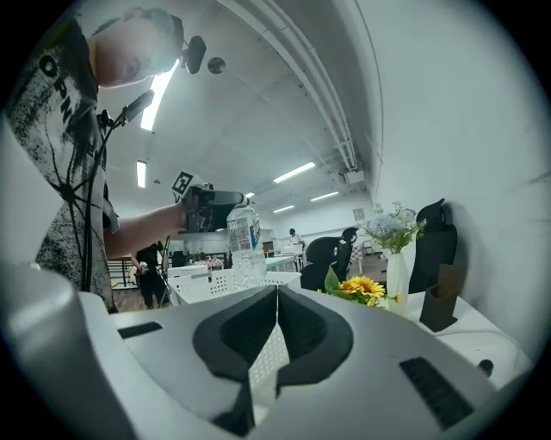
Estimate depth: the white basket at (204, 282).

42.1cm

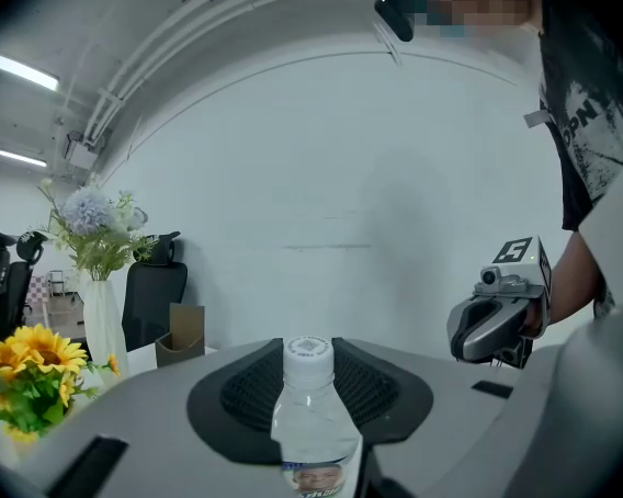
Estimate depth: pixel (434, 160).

48.1cm

